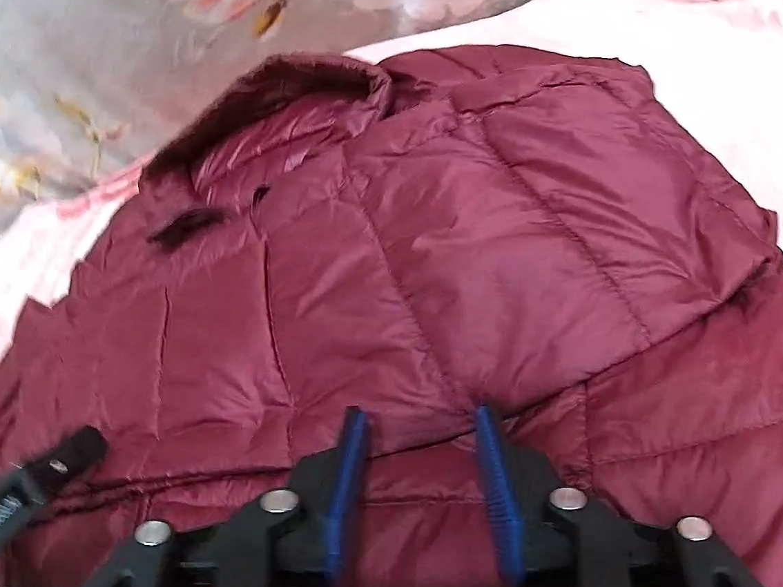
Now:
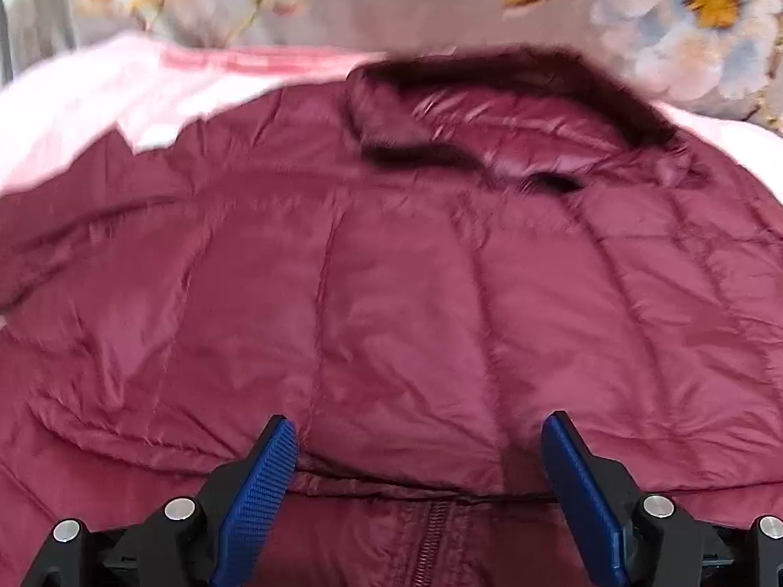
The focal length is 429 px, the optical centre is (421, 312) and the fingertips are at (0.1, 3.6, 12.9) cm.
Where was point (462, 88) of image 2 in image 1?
[226, 140]
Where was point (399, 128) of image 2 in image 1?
[170, 211]
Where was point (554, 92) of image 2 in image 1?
[292, 97]
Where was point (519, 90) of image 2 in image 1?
[266, 114]
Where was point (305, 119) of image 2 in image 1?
[126, 234]
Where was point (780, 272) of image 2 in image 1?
[480, 150]
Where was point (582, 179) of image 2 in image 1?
[283, 177]
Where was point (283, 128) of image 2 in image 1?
[115, 248]
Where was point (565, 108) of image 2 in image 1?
[301, 106]
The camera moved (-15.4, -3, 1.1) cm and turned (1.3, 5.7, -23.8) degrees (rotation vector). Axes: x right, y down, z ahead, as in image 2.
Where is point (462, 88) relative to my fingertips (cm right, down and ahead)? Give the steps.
Same point in image 1: (226, 140)
Lens distortion: too large to triangulate
Depth by eye ≈ 28.8 cm
Right of the camera ≈ 3.0 cm
Down from the camera ≈ -16.7 cm
From the fingertips = (right, down, depth) - fingertips = (3.0, -16.7, 28.8) - (0.1, 3.6, 12.9) = (2.9, -20.3, 15.9) cm
Is that point where the fingertips would close? no
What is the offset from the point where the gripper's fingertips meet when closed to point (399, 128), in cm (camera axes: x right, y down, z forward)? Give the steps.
Same point in image 1: (170, 211)
Lens distortion: too large to triangulate
Depth by eye ≈ 24.6 cm
Right of the camera ≈ -1.4 cm
Down from the camera ≈ -11.3 cm
From the fingertips = (right, down, depth) - fingertips = (-1.4, -11.3, 24.6) - (0.1, 3.6, 12.9) = (-1.5, -14.9, 11.7) cm
Is that point where the fingertips would close? no
